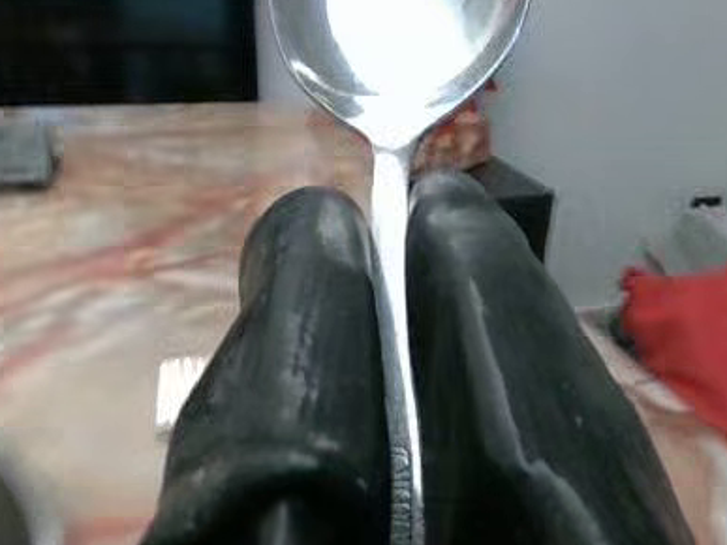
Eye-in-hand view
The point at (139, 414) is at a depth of 357 mm.
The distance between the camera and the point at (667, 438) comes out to 362 mm.
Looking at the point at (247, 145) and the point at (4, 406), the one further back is the point at (247, 145).
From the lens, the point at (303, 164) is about 745 mm away.
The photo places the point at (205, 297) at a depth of 470 mm.
